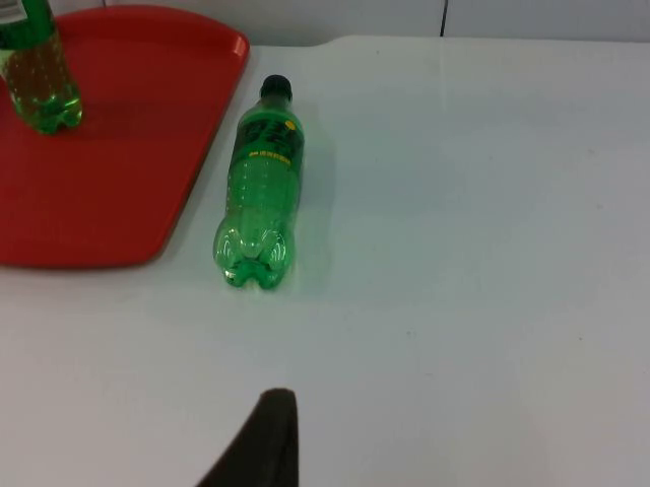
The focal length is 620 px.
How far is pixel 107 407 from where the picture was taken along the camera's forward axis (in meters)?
0.43

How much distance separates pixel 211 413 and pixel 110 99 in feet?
1.26

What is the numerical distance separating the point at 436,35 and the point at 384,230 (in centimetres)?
31.0

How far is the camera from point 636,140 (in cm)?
60.3

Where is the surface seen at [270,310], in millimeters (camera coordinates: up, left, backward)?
(-38, 41, -476)

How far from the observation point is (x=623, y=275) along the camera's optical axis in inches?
19.50

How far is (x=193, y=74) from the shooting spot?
67.7 centimetres

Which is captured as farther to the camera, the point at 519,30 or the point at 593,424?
the point at 519,30

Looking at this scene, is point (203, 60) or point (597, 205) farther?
point (203, 60)

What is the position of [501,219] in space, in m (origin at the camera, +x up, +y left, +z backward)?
(0.036, -0.153, -0.537)

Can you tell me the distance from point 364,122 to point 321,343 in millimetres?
267

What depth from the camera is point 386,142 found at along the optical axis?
1.989 ft

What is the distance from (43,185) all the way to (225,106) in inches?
7.59

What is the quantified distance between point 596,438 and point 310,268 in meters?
0.24

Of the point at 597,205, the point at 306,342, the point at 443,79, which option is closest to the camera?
the point at 306,342

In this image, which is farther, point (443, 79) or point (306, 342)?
point (443, 79)

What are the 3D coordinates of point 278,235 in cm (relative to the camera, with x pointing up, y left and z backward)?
(1.9, 3.5, -47.2)

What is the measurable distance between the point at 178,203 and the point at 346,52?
294mm

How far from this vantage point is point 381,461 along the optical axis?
39.9cm

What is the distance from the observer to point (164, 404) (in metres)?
0.43

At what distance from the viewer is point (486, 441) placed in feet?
1.33

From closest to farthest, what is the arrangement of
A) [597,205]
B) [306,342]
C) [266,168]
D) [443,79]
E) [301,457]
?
[301,457] < [306,342] < [266,168] < [597,205] < [443,79]

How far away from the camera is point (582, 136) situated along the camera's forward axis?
0.61 meters
